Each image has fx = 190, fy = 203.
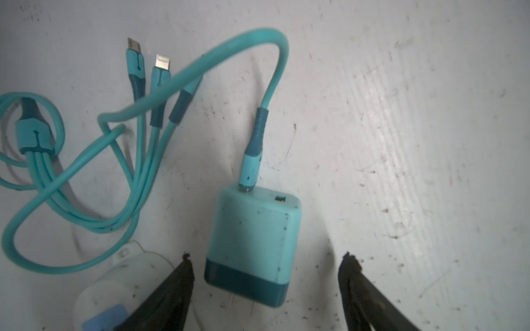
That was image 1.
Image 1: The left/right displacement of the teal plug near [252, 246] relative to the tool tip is 0.5 cm left.
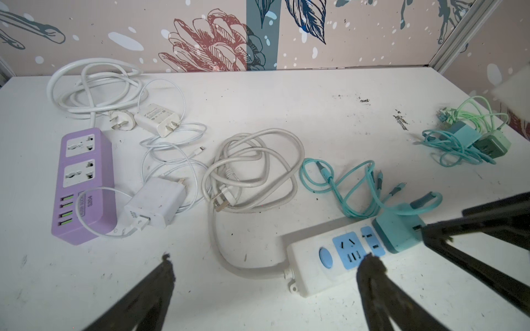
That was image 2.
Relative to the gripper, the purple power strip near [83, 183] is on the left.
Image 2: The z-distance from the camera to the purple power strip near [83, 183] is 23.6 cm.
